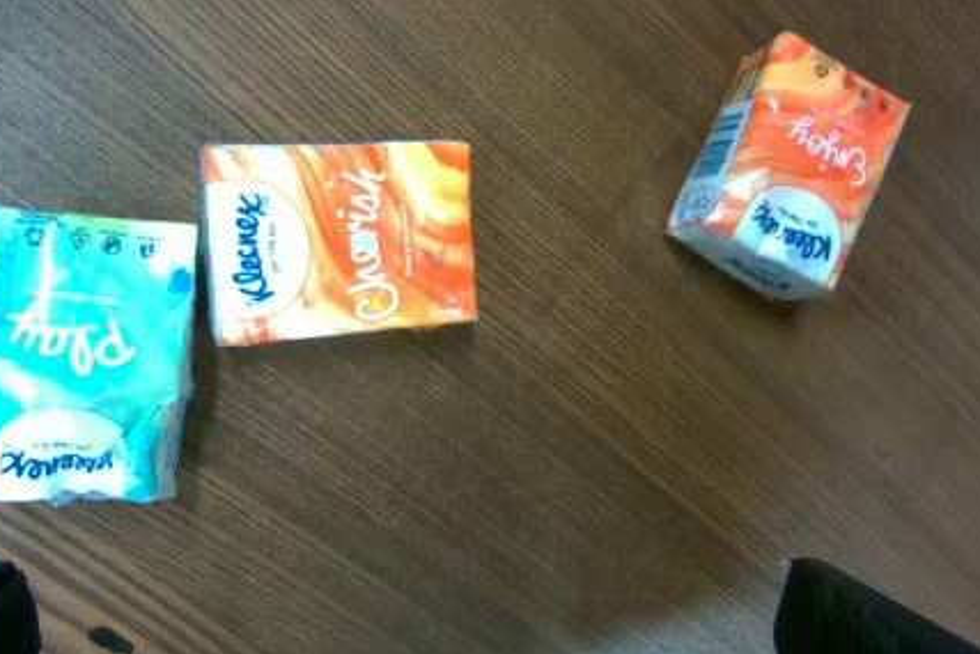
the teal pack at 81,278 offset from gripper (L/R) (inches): 3.0 left
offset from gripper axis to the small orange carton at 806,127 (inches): 5.0 right and 1.1 up
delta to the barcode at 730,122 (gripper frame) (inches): 4.2 right, 1.1 up and 7.1 forward
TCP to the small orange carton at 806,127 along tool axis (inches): 6.8
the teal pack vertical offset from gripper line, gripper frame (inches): 0.3 up
